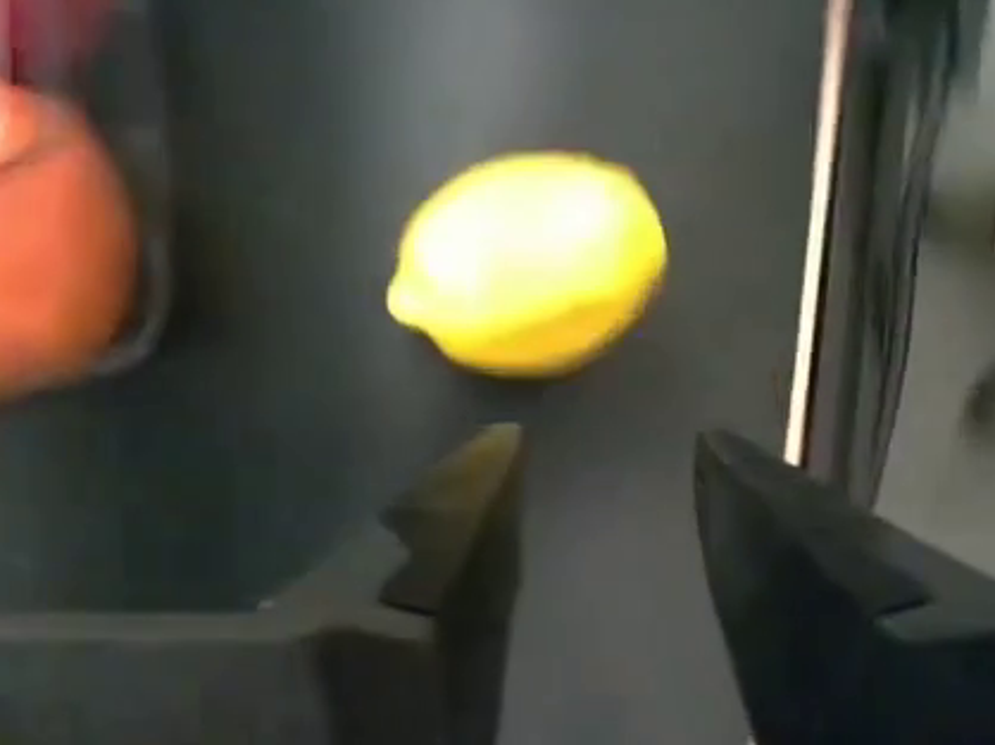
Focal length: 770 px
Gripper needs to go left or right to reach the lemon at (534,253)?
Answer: left
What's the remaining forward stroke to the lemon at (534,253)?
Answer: 82 millimetres
